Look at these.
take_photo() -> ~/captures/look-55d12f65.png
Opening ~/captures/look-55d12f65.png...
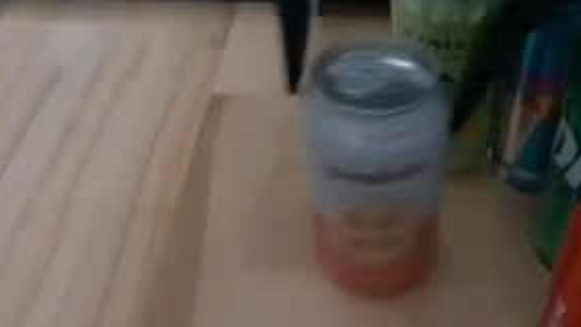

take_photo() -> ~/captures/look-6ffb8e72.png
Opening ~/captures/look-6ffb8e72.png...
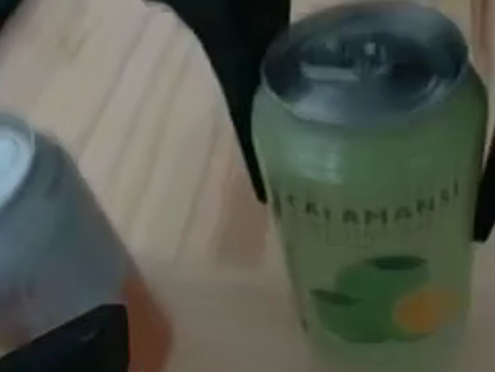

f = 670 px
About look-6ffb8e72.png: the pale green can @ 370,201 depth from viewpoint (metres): 0.17
